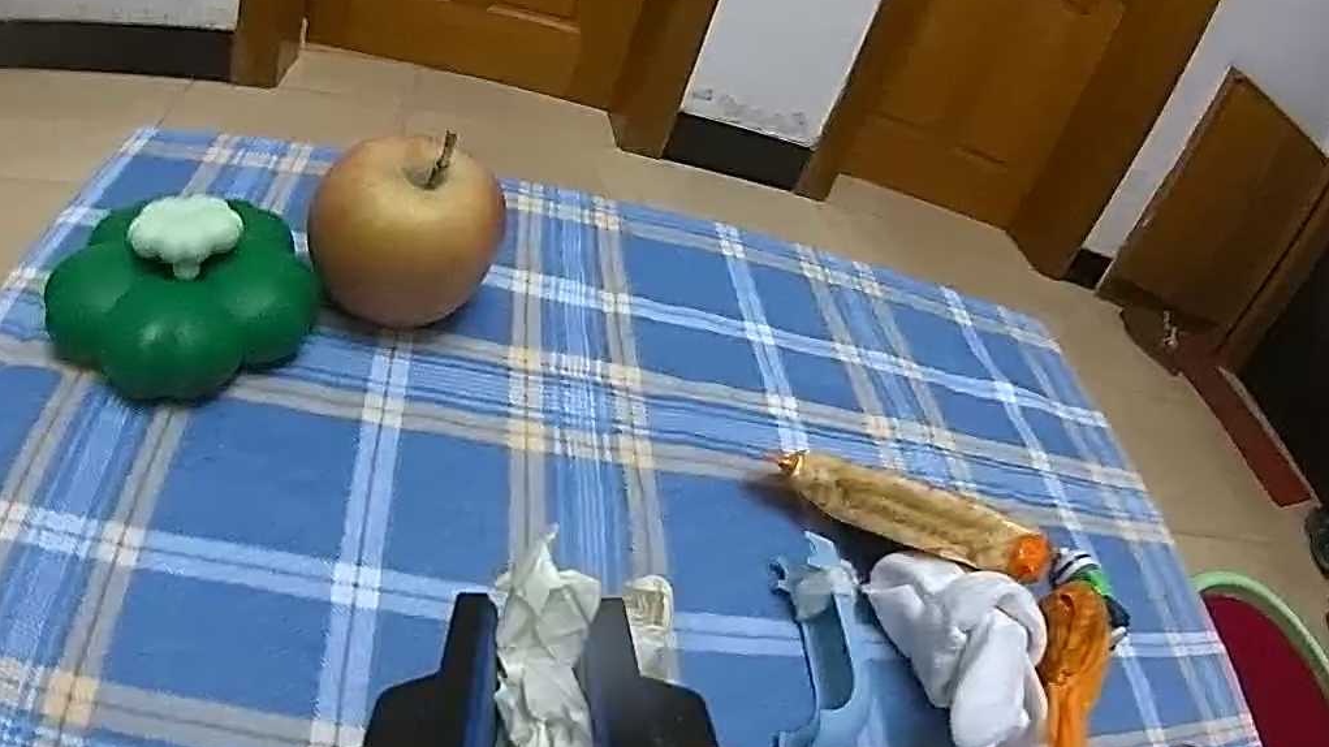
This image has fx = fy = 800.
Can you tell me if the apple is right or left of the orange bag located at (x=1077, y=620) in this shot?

left

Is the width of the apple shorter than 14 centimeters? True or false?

True

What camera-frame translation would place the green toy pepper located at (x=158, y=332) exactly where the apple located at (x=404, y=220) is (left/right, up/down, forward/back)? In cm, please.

right: 7.2, up: 3.8 and forward: 2.9

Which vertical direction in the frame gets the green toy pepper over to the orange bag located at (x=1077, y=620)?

down

